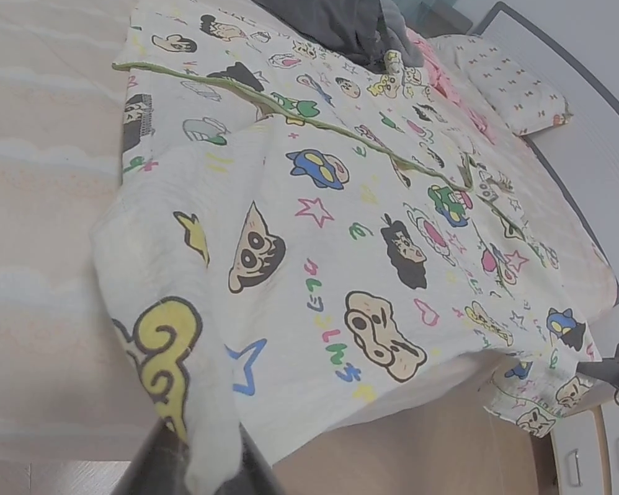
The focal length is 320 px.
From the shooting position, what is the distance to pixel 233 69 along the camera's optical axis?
249 mm

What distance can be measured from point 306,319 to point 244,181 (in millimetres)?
74

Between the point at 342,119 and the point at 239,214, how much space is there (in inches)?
8.03

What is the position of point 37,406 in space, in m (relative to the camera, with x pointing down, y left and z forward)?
(0.071, 0.108, 0.094)

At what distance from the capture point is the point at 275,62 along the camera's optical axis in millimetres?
322

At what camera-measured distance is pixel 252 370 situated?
0.351ft

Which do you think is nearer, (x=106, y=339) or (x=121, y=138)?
(x=106, y=339)

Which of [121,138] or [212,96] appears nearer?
[121,138]

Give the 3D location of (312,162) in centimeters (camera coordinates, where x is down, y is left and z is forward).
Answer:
(-5.7, -0.4, 21.8)

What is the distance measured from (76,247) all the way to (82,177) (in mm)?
44

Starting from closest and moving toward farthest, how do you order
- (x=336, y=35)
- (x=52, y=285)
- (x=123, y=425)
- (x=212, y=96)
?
(x=52, y=285), (x=123, y=425), (x=212, y=96), (x=336, y=35)

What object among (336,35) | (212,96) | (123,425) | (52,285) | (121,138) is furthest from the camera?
(336,35)

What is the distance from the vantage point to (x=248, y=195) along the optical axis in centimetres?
15.9

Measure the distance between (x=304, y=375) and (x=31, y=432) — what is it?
129 millimetres

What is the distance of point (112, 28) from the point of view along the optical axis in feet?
0.746

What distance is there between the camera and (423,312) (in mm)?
189

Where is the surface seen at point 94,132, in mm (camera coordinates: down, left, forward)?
(-71, 123, 154)

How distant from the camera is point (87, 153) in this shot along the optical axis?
14.4cm

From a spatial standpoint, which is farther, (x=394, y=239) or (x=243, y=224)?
(x=394, y=239)

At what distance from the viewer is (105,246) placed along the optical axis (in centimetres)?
9.2

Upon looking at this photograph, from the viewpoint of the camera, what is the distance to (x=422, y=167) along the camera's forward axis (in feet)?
1.100

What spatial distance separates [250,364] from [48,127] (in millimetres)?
172

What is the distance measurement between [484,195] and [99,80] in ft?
1.520
